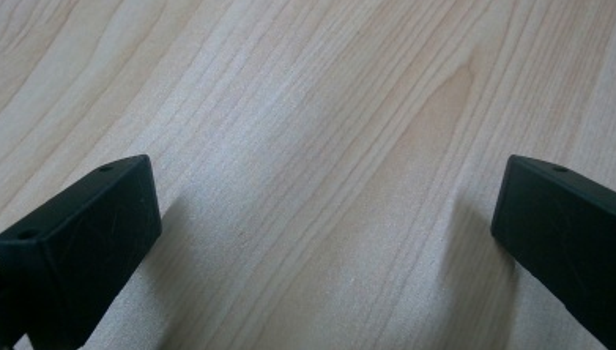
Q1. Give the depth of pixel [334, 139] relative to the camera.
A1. Approx. 10.6 cm

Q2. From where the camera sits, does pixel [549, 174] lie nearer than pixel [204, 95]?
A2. Yep

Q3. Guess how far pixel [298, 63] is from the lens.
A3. Approx. 11.7 cm

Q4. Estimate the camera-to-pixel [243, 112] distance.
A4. Approx. 10.9 cm

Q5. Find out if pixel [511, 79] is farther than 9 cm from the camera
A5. Yep

